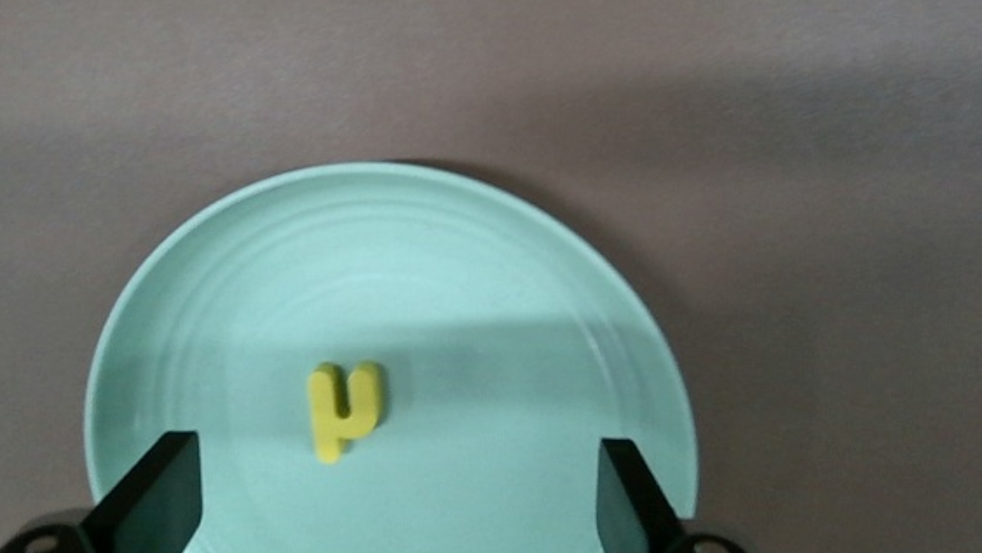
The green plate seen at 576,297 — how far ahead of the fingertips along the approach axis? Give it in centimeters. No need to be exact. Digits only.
6
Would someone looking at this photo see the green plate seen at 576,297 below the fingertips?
no
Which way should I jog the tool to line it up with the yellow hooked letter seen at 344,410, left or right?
left
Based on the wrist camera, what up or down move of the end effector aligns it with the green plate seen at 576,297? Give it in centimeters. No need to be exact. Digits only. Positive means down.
-3
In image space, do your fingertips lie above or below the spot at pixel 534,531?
above
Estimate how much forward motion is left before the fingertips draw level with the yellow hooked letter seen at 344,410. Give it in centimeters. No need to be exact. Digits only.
7
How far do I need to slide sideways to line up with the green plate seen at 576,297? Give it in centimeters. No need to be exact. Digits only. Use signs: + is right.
5
